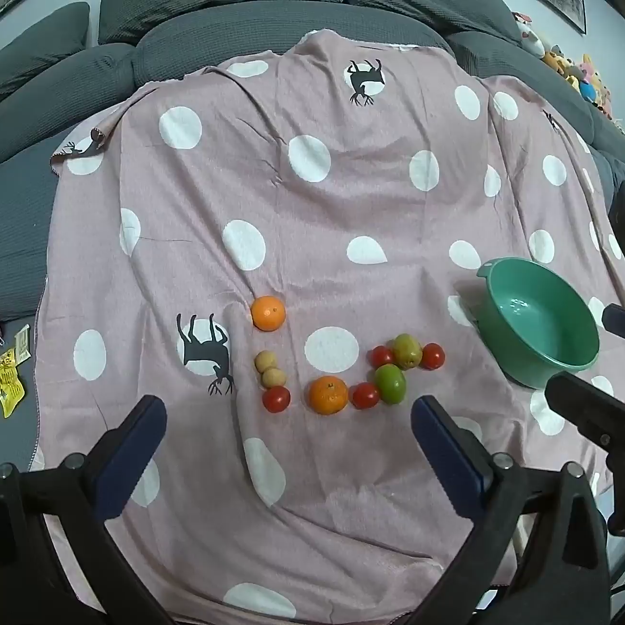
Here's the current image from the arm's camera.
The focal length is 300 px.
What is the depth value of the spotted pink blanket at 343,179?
40.1 cm
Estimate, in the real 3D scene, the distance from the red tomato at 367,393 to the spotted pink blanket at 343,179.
30.4 cm
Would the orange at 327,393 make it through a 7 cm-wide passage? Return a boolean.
true
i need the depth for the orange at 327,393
28.8 cm
